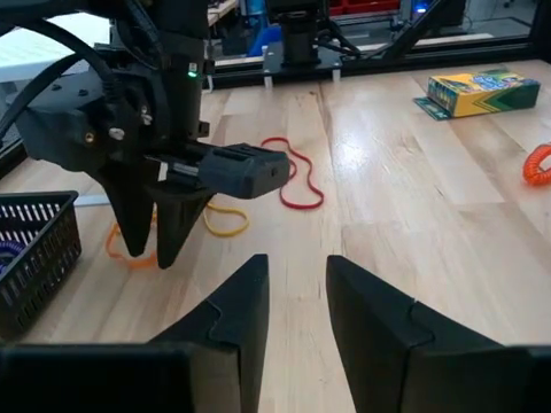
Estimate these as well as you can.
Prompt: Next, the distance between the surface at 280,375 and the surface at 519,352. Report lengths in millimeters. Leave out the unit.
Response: 182

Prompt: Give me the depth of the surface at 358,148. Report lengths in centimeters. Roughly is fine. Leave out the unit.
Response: 40

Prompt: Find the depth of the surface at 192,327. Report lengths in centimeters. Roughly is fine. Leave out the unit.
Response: 6

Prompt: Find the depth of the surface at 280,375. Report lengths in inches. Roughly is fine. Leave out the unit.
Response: 8

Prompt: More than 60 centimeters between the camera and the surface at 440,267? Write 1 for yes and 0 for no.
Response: 0

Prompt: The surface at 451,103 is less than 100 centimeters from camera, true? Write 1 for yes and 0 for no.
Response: 1

